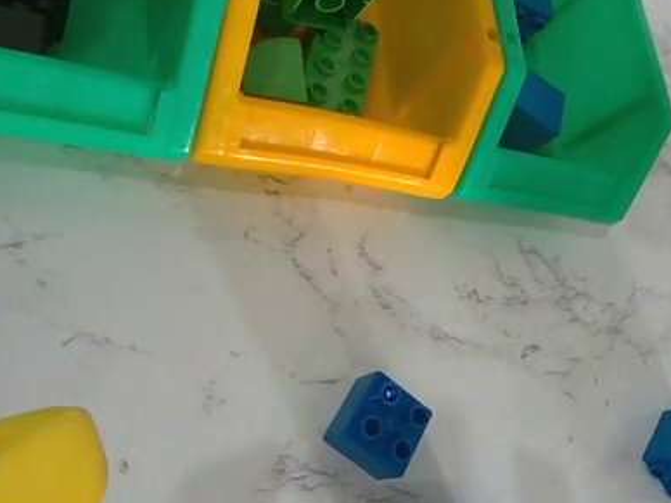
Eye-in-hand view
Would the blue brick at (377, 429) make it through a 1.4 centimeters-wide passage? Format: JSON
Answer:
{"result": false}
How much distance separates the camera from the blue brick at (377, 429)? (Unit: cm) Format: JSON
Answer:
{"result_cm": 26.8}
